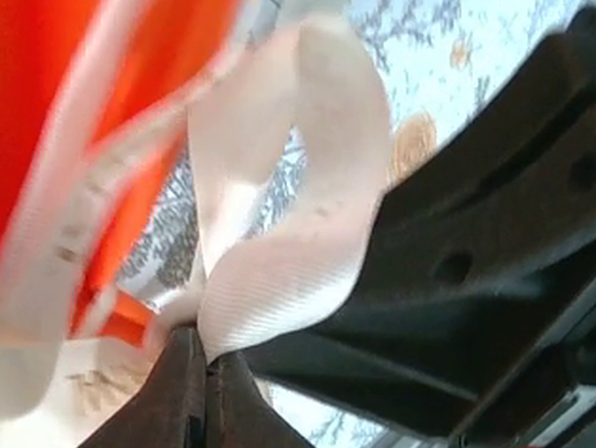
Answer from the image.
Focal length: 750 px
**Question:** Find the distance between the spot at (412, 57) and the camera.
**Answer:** Somewhere near 32.9 centimetres.

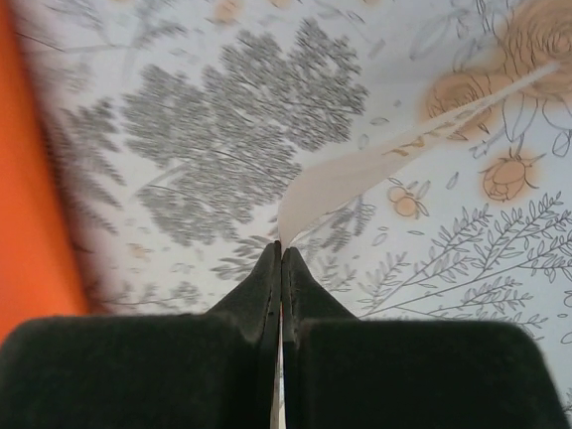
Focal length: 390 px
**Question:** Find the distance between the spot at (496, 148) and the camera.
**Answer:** Somewhere near 16.9 centimetres.

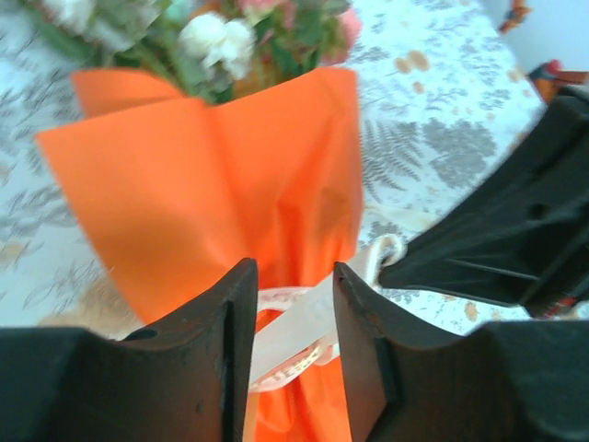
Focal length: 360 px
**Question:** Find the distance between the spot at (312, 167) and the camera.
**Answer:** Somewhere near 30.8 centimetres.

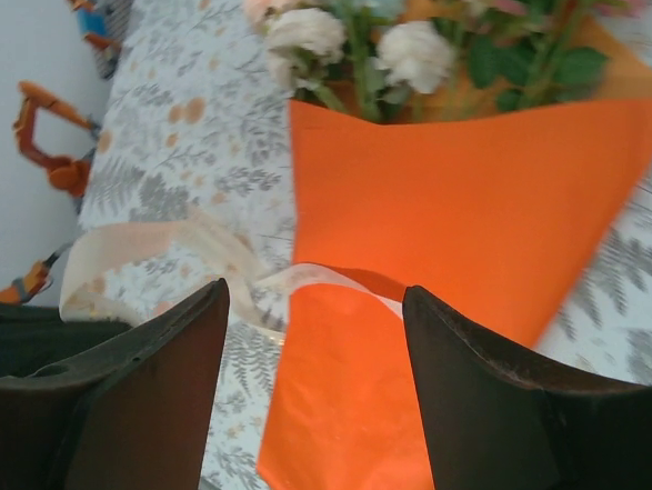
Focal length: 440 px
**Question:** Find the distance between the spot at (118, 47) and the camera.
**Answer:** Somewhere near 77.9 centimetres.

